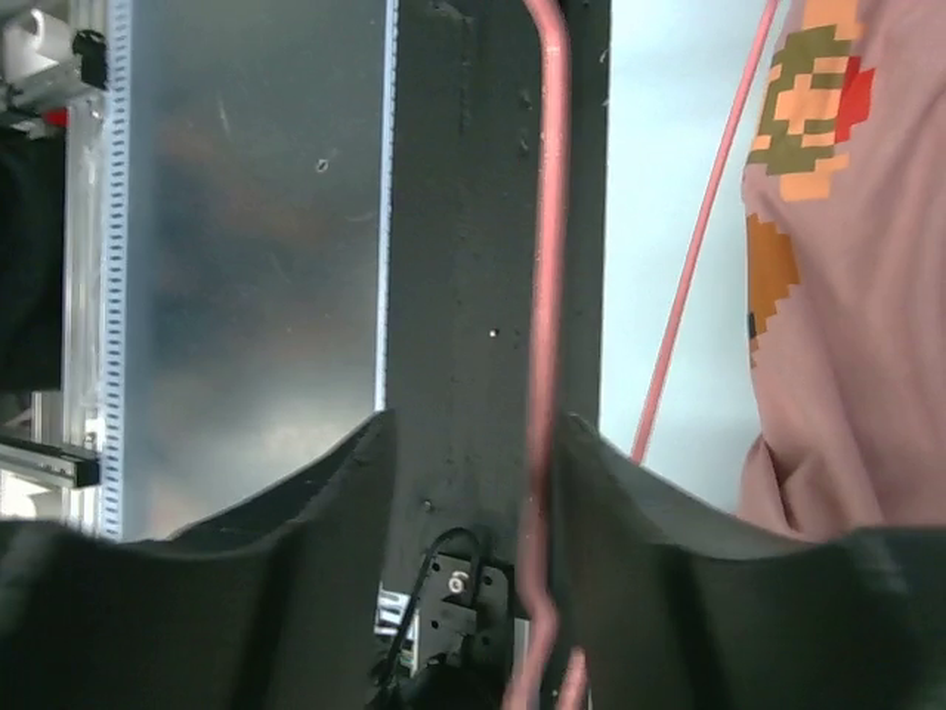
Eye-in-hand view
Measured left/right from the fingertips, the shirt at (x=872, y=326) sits 18 cm to the right.
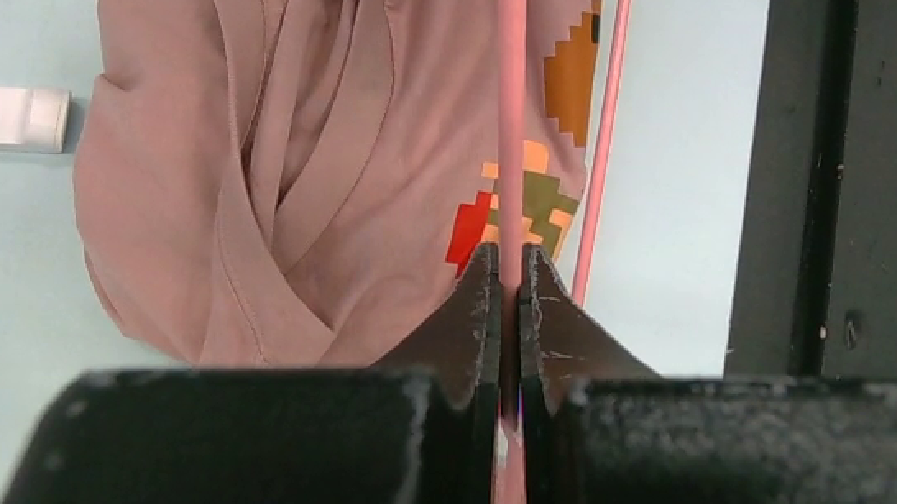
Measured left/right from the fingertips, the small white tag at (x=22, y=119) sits 24 cm to the left.
